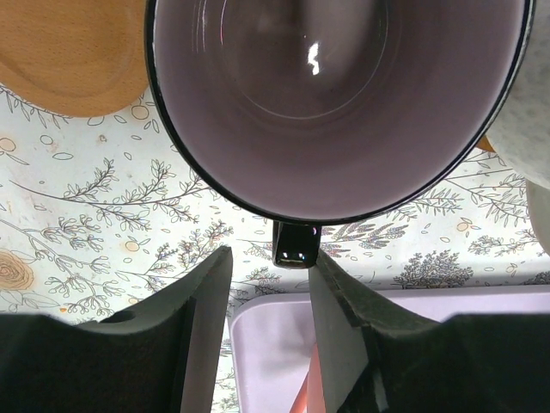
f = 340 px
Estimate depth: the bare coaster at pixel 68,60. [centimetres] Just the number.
15.4
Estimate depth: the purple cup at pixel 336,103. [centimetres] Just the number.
16.4
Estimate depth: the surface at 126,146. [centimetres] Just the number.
18.5
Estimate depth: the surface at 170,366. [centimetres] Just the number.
6.6
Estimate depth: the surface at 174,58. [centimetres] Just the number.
8.2
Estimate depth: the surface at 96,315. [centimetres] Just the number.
26.0
